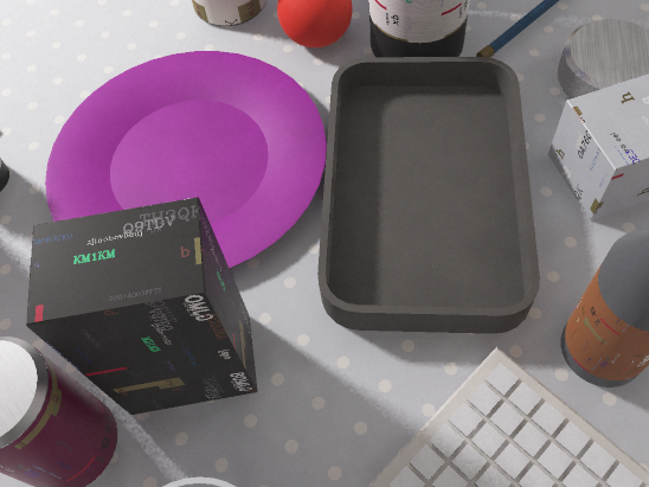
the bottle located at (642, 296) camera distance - 14 inches
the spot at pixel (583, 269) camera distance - 20 inches
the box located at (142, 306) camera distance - 14 inches
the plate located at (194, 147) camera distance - 23 inches
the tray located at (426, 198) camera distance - 22 inches
